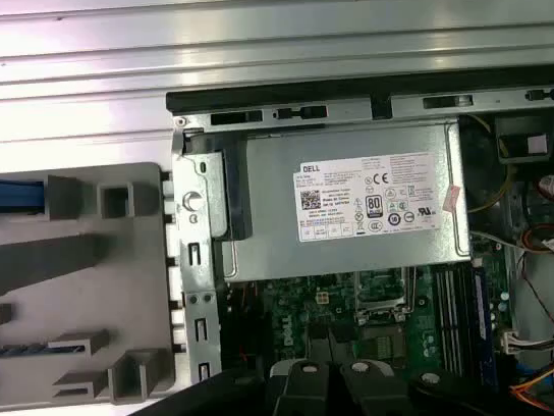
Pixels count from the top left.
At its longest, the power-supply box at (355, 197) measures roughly 4.6 in.
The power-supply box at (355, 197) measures 3.1 in across.
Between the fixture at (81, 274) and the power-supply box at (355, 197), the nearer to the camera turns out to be the power-supply box.
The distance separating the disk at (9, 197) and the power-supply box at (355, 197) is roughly 10.0 in.
